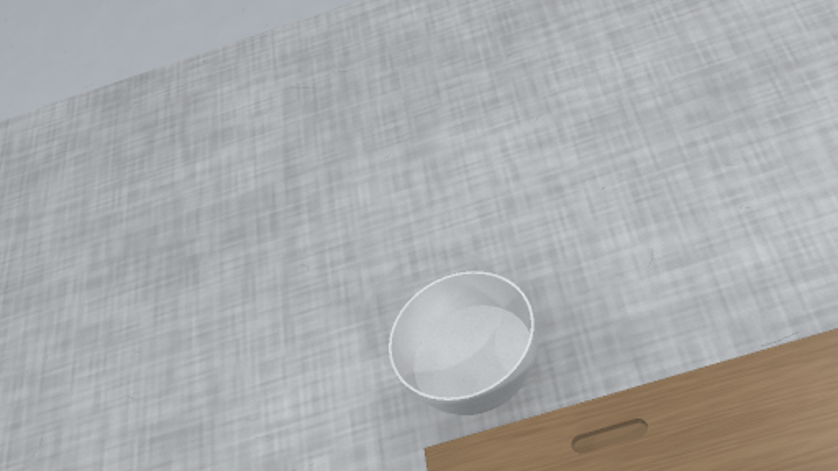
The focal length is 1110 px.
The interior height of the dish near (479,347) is 1.9 centimeters.
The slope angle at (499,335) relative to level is 0°.
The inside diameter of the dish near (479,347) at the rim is 5.9 centimeters.
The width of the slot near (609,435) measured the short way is 0.7 centimeters.
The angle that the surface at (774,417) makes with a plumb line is 90°.
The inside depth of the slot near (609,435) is 0.3 centimeters.
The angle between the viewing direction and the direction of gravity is 42°.
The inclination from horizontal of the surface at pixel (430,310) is 76°.
